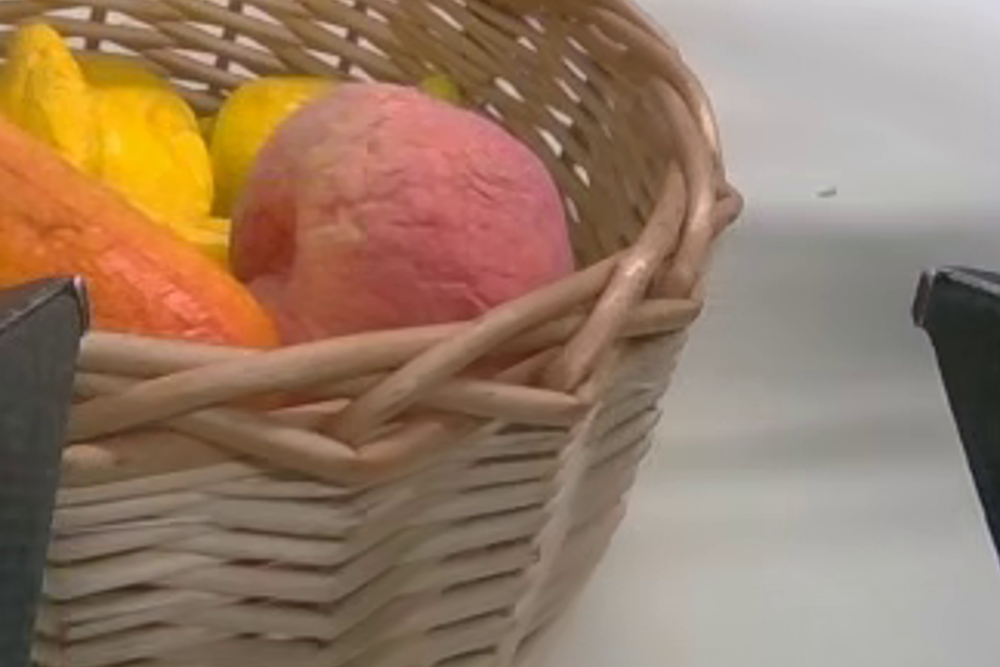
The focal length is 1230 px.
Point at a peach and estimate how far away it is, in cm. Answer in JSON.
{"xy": [396, 208], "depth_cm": 19.8}
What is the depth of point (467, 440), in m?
0.153
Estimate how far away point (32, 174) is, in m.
0.191
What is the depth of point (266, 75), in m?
0.310
